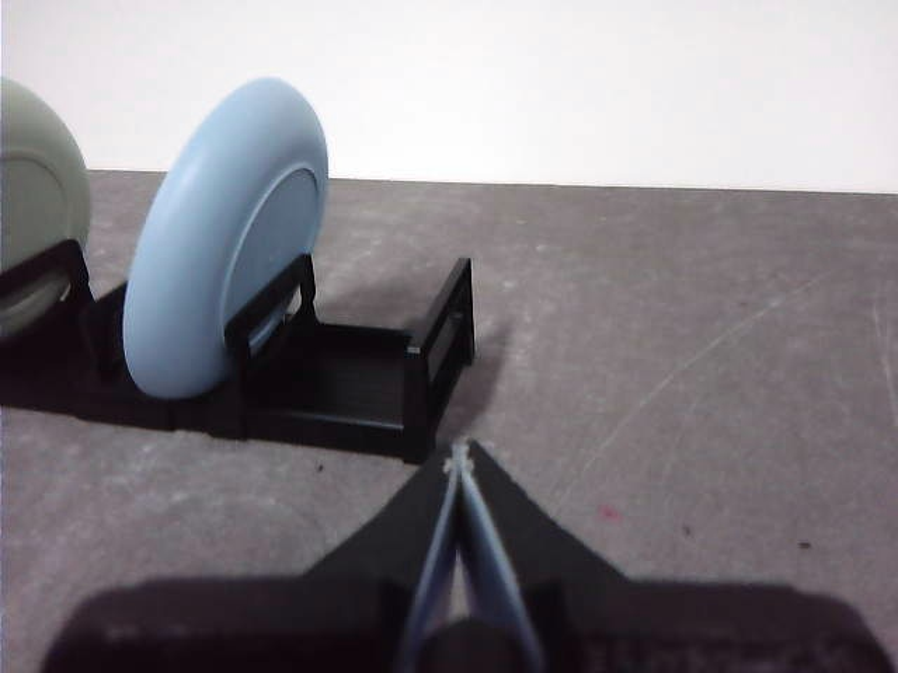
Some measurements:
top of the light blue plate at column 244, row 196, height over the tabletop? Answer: Approx. 0.189 m
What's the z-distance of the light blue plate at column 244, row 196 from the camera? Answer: Approx. 0.310 m
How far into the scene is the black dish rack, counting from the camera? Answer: Approx. 0.414 m
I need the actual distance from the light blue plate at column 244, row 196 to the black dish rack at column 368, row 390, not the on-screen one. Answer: Approx. 0.154 m
